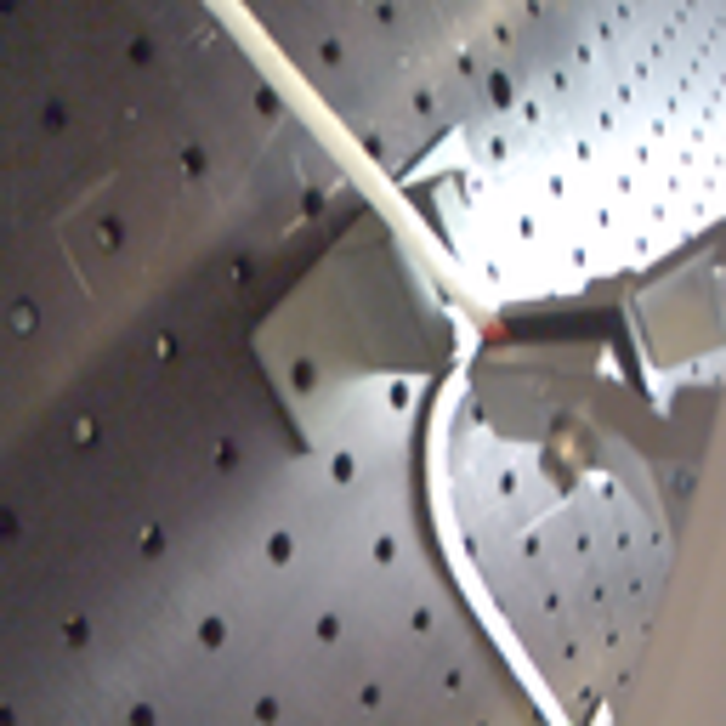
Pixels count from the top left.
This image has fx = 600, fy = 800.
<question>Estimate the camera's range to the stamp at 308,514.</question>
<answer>The camera can't see the stamp from here.</answer>
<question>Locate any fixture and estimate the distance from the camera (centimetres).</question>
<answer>360,314, 15.7 centimeters</answer>
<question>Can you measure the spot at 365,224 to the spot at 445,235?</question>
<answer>They're about 2.1 centimeters apart.</answer>
